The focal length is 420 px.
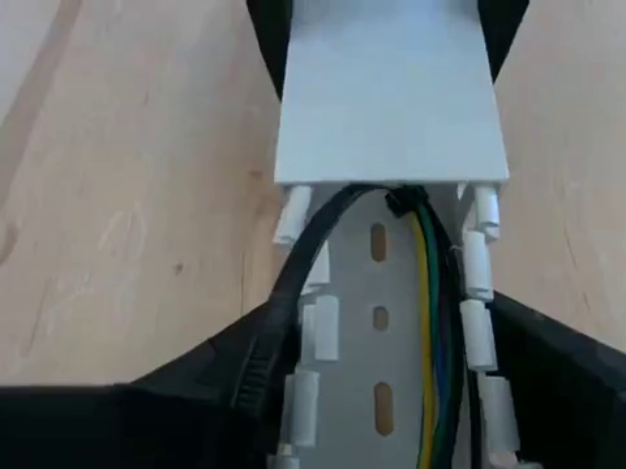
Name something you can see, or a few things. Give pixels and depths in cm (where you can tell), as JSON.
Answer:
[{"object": "cables", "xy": [428, 272]}, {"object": "flat white cover", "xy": [390, 97], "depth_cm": 9.8}]

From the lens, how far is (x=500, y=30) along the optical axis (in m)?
0.105

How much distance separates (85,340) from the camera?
133mm

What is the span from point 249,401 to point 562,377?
0.049 meters

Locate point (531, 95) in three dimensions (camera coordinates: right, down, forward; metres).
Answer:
(0.086, -0.055, 0.159)

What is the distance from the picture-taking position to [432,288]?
113 millimetres

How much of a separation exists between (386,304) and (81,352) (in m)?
0.093

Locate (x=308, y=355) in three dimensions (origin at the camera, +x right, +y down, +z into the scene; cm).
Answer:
(-0.1, 2.7, 9.4)

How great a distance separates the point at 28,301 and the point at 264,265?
0.076m

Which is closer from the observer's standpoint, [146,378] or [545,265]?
[146,378]

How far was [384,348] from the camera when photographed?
0.119 meters

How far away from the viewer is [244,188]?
0.498 feet

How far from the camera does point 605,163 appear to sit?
142mm

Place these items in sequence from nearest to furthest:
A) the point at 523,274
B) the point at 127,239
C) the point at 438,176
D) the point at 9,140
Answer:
the point at 438,176 < the point at 523,274 < the point at 127,239 < the point at 9,140

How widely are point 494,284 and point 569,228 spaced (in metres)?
0.034

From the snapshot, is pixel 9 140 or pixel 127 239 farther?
pixel 9 140

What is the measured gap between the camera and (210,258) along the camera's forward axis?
0.141 meters

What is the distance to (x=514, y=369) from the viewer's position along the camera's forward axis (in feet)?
0.254
